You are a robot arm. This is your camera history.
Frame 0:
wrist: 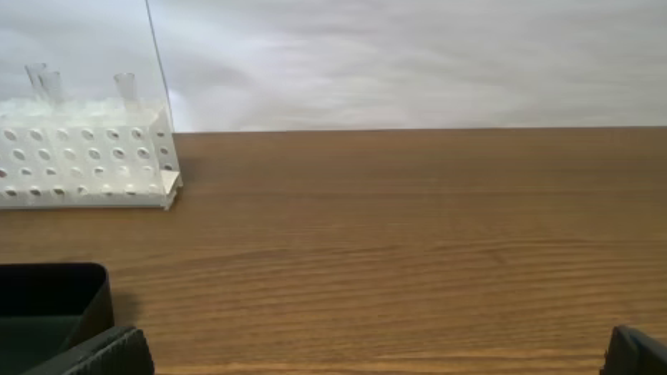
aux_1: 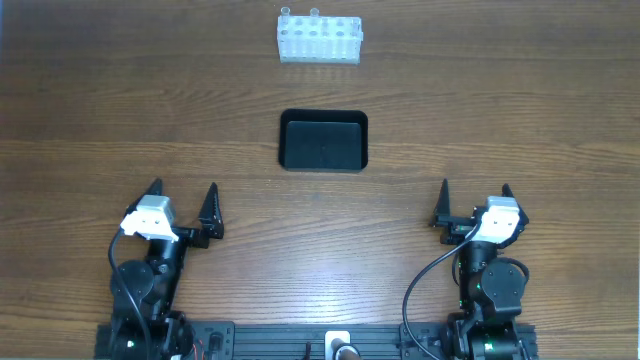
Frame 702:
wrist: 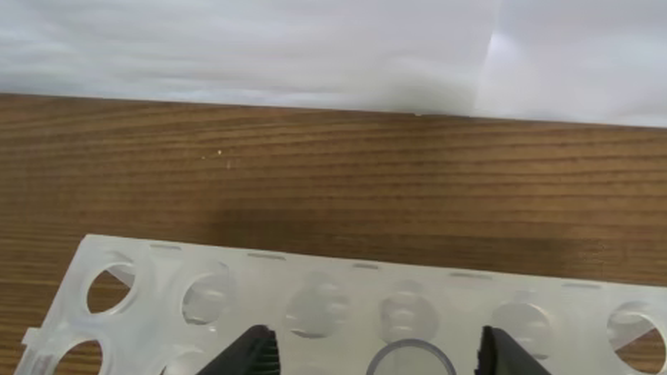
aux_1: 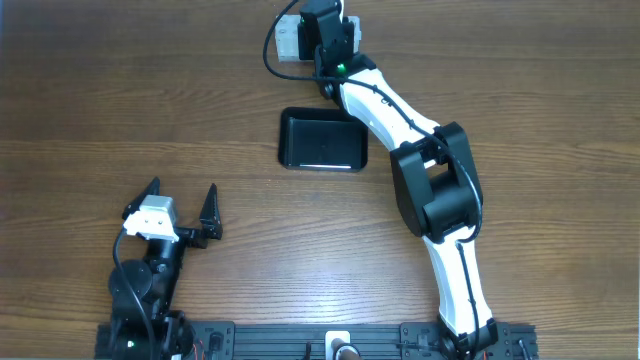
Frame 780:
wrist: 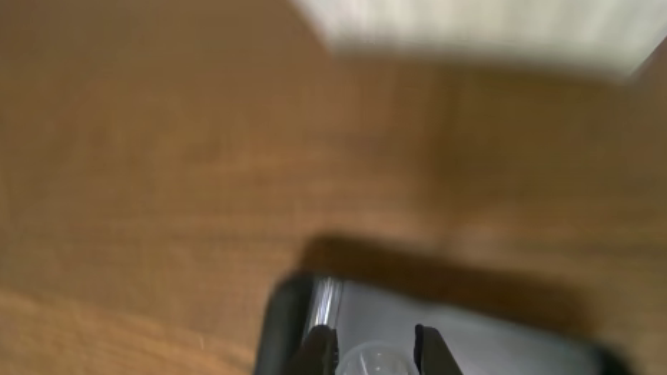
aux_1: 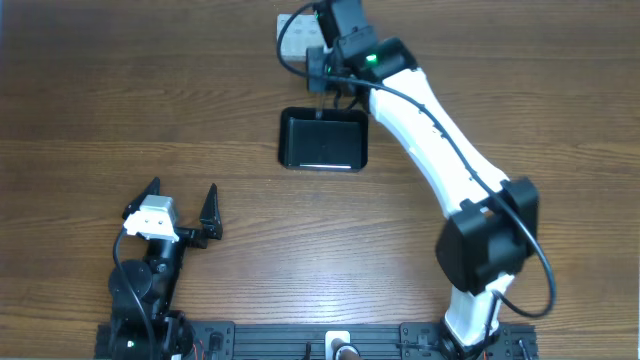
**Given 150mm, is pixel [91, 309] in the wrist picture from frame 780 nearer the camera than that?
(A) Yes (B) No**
(B)

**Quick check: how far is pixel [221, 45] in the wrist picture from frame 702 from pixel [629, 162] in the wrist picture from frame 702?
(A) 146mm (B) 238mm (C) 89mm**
(B)

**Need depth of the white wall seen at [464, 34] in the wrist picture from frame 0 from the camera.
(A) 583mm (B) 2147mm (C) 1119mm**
(A)

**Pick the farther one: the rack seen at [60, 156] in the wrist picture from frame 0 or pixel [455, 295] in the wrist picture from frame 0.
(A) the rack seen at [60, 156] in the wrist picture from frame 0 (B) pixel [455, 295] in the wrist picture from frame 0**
(A)

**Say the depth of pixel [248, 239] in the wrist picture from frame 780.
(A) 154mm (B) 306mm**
(B)

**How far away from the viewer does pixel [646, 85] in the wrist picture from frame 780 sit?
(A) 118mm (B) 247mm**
(B)

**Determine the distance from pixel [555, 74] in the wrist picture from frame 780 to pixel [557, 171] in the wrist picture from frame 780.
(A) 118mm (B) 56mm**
(B)

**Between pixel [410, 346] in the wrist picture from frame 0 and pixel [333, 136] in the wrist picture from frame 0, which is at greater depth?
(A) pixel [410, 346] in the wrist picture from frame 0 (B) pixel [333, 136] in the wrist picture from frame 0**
(B)

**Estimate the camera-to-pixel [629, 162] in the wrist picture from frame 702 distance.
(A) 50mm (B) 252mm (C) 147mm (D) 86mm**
(B)

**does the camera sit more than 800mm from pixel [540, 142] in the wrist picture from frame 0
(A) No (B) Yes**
(A)

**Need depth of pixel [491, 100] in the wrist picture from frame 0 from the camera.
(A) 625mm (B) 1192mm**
(A)

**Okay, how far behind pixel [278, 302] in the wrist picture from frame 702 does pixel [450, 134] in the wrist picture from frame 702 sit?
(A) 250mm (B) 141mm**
(B)

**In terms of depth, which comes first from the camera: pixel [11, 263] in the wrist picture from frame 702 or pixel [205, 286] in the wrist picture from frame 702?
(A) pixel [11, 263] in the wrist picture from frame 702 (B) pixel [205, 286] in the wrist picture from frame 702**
(B)

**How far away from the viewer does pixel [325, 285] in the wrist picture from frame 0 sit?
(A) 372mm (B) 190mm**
(A)

